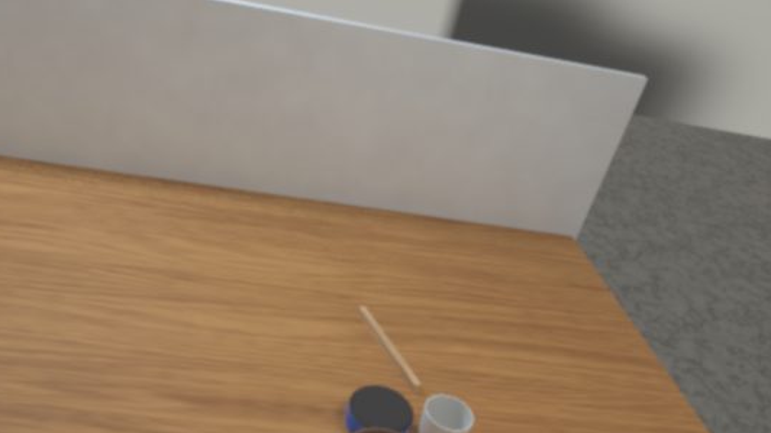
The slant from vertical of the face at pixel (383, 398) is 90 deg.
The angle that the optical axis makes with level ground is 27 deg.
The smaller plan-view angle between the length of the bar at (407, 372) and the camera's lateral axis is 62 deg.
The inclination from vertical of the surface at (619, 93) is 0 deg.
